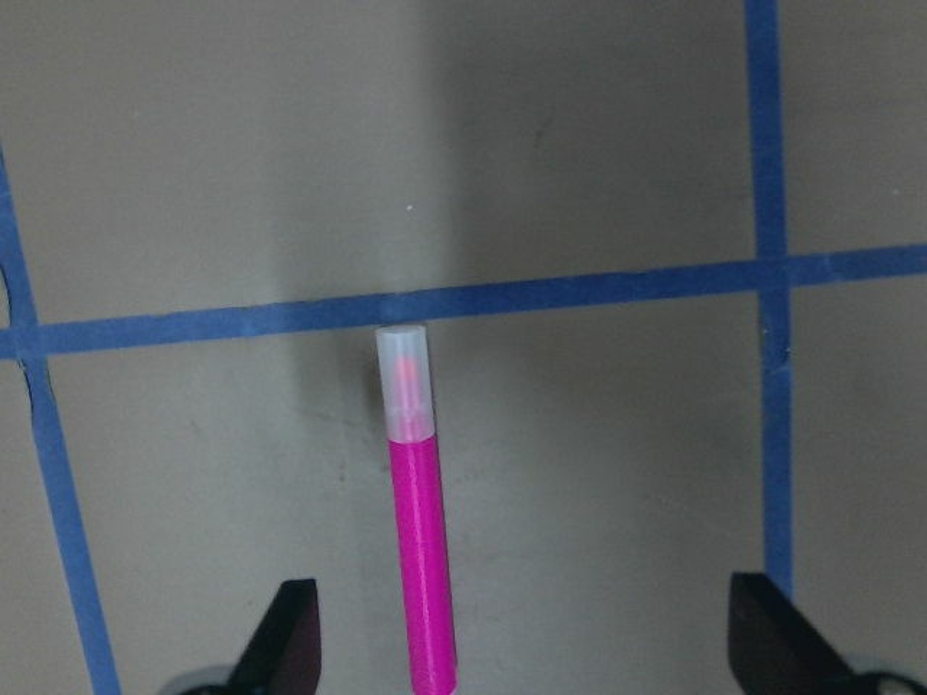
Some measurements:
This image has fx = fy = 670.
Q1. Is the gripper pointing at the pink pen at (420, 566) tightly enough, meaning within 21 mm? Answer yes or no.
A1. No

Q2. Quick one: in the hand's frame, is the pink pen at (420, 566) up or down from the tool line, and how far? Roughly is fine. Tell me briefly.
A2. It's 23 mm down.

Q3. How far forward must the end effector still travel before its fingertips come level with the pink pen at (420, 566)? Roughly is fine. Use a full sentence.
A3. Counting only the direction the gripper points, the pink pen at (420, 566) is ahead of the jaw tips by 65 mm.

